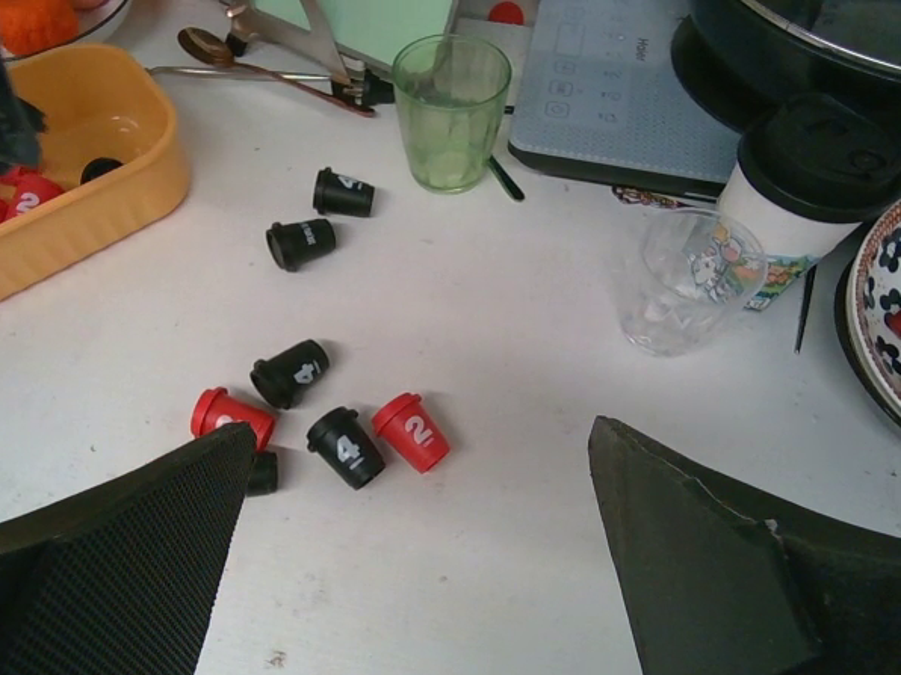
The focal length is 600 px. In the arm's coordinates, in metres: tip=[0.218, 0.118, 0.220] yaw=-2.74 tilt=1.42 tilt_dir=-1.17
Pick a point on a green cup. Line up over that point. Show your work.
Green cup: pixel (452, 79)
Spot straight below the gripper: (425, 592)
Offset right in the image: about 0.026 m
Offset up in the image: about 0.356 m
Image right, in the arm's axes = (cos(yaw), sin(yaw)) = (cos(-2.74), sin(-2.74)) = (-0.920, -0.391)
Image up, in the arm's axes = (-sin(yaw), cos(yaw)) = (0.391, -0.920)
Move = offset right * image right + offset up * image up = 0.026 * (-0.920, -0.391) + 0.356 * (0.391, -0.920) = (0.115, -0.338) m
Goal = tip + move = (0.218, 0.118) + (0.115, -0.338) = (0.333, -0.220) m
Length of the move = sqrt(0.115^2 + (-0.338)^2) = 0.357 m
Lined up before the move (within 0.02 m)? 0.357 >= 0.02, so no
